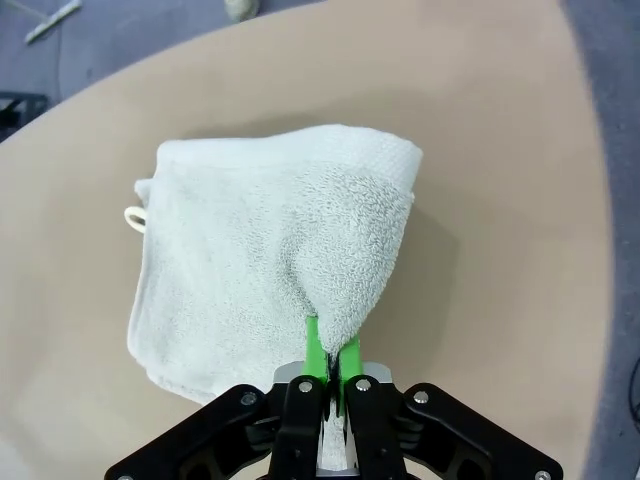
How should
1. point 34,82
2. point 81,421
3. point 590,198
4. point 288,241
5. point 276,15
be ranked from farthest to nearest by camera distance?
point 34,82 → point 81,421 → point 276,15 → point 590,198 → point 288,241

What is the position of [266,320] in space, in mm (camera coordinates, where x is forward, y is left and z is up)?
(164, 25, -33)

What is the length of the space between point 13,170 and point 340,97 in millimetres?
346

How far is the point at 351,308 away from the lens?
12.5 cm

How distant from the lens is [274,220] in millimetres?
151

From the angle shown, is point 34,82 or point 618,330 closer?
point 618,330

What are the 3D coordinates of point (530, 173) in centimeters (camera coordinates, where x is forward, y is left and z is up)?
(19.0, -12.6, 4.5)

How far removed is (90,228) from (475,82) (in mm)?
303

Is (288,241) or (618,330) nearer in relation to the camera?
(288,241)

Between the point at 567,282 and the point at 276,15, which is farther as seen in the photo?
the point at 276,15

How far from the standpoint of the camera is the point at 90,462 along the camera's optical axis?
28.7 cm

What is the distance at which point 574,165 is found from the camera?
0.183 m

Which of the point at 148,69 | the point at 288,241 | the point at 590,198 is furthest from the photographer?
the point at 148,69

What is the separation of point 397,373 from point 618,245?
171 millimetres

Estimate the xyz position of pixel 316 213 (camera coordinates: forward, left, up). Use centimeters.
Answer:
(13.5, 0.2, 1.3)

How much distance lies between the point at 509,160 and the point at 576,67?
90 millimetres

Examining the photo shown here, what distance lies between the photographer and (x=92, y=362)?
0.267 metres

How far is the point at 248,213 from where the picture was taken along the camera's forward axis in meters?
0.162

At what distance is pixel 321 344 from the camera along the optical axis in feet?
0.417

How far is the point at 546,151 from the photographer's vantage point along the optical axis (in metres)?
0.187

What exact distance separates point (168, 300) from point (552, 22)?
0.311 meters

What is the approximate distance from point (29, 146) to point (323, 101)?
302 mm

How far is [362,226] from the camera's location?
12.5 cm
